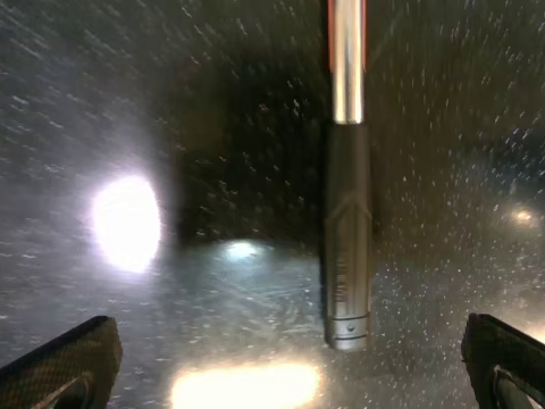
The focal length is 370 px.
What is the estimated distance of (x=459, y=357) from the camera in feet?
0.479

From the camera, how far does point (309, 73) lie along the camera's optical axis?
0.114 m

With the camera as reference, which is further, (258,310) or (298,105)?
(258,310)

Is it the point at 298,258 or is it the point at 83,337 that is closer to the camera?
the point at 83,337

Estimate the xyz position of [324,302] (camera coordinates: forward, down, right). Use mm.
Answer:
(137, 36, 19)

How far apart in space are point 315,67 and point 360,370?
11.5 cm

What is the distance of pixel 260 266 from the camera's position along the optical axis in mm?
132

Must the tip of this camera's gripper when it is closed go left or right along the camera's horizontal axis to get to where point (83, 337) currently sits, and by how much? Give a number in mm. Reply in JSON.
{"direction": "left", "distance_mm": 48}

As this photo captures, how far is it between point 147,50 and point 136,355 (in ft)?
0.350

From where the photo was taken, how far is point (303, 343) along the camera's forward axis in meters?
0.142

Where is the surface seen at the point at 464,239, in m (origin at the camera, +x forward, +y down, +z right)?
(0.131, 0.013, 0.070)

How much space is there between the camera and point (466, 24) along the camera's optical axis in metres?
0.111

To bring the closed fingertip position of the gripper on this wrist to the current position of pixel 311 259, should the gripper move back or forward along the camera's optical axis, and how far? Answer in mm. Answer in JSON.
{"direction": "forward", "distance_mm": 33}

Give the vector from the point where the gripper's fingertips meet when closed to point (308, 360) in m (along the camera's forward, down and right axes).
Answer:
(0.045, 0.030, 0.008)

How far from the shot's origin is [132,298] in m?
0.134

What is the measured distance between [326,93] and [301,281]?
0.065m

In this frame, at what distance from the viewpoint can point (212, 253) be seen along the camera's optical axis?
130 millimetres

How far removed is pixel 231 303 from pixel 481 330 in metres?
0.082

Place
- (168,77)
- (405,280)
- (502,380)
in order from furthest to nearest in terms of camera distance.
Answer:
(405,280) → (168,77) → (502,380)

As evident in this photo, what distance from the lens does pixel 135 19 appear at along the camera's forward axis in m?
0.110

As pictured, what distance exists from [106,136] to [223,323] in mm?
76

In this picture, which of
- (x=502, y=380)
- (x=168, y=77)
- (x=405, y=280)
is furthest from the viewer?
(x=405, y=280)

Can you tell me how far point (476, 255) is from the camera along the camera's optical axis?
0.437 ft

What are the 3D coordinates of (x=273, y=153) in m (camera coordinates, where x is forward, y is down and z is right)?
(0.121, -0.016, 0.000)

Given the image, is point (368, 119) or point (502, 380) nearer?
point (502, 380)

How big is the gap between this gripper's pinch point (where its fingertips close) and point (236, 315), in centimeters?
4.3

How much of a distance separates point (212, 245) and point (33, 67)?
76 millimetres
